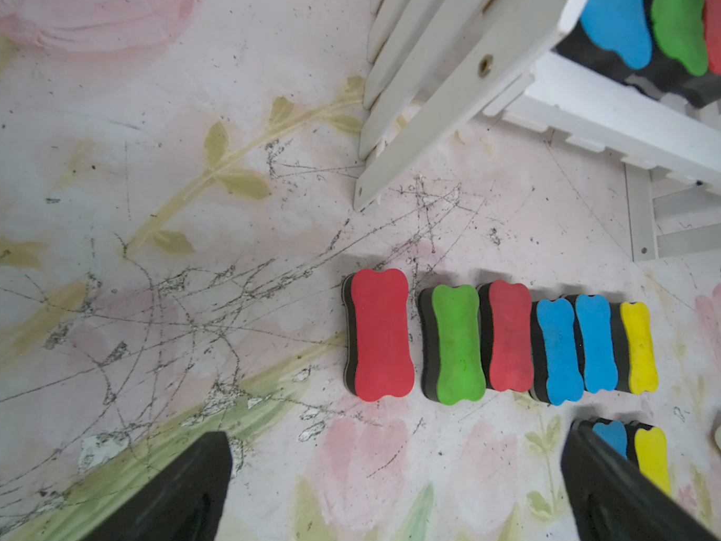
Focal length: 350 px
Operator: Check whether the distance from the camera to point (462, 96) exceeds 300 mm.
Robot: no
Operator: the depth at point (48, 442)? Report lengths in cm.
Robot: approximately 17.9 cm
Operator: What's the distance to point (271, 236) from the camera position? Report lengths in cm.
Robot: approximately 22.0 cm
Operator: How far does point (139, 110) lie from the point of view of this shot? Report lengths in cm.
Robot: approximately 20.6 cm
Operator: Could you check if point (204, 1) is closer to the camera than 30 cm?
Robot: yes
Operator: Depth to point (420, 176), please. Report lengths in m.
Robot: approximately 0.257 m
